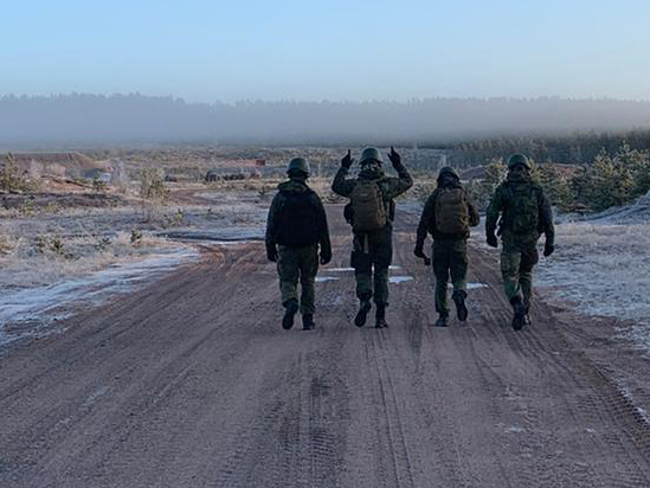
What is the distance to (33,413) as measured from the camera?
727 cm

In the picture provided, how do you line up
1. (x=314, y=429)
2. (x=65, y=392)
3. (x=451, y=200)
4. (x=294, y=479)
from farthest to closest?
(x=451, y=200)
(x=65, y=392)
(x=314, y=429)
(x=294, y=479)

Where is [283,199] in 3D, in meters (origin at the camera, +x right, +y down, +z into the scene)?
(-0.51, -0.55, 10.69)

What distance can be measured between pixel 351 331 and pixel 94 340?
3.11 metres

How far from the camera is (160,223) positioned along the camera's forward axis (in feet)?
125

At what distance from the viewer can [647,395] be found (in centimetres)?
708

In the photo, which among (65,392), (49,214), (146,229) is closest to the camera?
(65,392)

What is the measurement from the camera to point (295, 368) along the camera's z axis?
8551mm

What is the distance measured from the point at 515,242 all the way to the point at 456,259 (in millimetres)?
803

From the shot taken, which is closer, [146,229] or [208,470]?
[208,470]

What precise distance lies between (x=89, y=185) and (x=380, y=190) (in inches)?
2785

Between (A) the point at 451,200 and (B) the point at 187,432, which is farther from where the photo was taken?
(A) the point at 451,200

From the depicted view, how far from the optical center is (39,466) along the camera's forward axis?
19.3 ft

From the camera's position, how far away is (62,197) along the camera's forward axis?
58.9 m

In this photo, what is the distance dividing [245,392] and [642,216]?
2967 centimetres

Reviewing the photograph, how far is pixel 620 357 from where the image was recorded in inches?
342

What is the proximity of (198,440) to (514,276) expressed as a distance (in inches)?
220

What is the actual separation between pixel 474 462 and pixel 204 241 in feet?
79.1

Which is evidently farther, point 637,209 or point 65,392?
point 637,209

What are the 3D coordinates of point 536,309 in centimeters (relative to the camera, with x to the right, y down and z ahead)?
(307, 95, 1209)

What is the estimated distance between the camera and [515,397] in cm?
718

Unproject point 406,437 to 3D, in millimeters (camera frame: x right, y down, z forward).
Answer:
(596, 1409, 6168)

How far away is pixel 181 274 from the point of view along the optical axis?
18.2 meters
